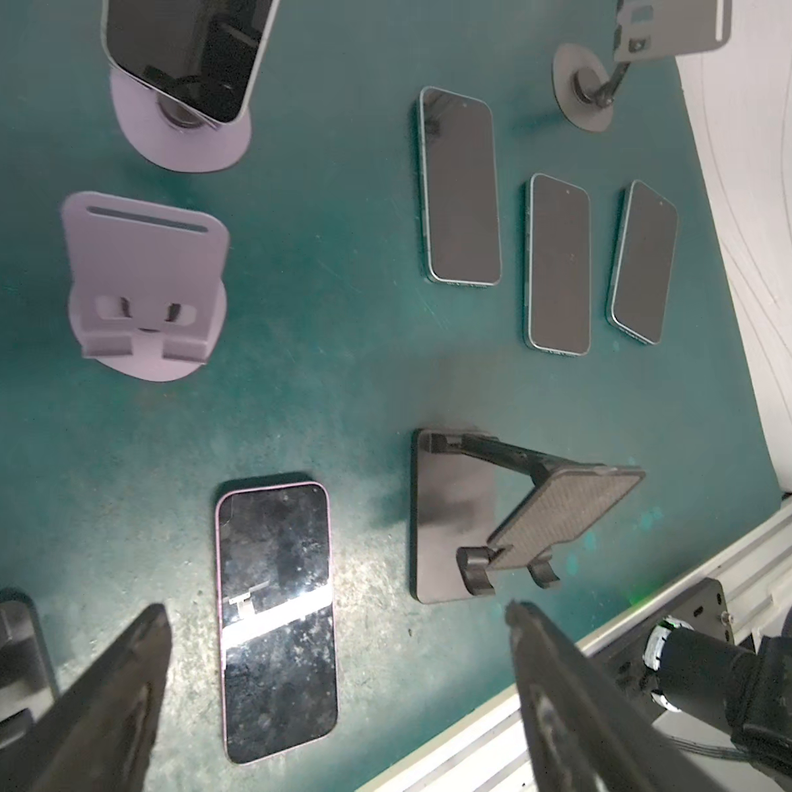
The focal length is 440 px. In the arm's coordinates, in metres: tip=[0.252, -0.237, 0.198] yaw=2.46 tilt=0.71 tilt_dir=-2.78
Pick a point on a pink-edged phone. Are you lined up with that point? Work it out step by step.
Pink-edged phone: at (277, 637)
Where the gripper would land, going straight down: (213, 513)
Gap right in the image ≈ 0.041 m
Gap up in the image ≈ -0.072 m
Image right, in the arm's axes = (cos(yaw), sin(yaw)) = (cos(2.46), sin(2.46)) = (-0.777, 0.630)
Image up, in the arm's axes = (-sin(yaw), cos(yaw)) = (-0.630, -0.777)
Move = gap right · image right + gap up · image up = 0.041 · (-0.777, 0.630) + (-0.072) · (-0.630, -0.777) = (0.014, 0.082) m
Target = tip + move = (0.252, -0.237) + (0.014, 0.082) = (0.266, -0.155) m
Length of the move = √(0.014² + 0.082²) = 0.083 m
Lined up (within 0.02 m)? 0.083 ≥ 0.02, so no
